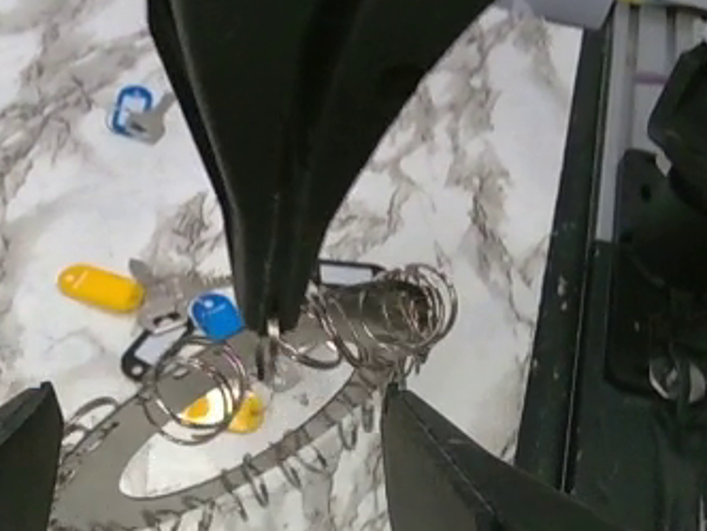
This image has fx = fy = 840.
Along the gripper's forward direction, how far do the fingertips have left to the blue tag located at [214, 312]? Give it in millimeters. approx. 202 millimeters
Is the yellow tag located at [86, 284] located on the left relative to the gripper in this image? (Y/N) Y
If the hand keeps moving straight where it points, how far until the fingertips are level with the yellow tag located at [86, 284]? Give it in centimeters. approx. 21.6 centimeters
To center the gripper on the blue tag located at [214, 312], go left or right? left
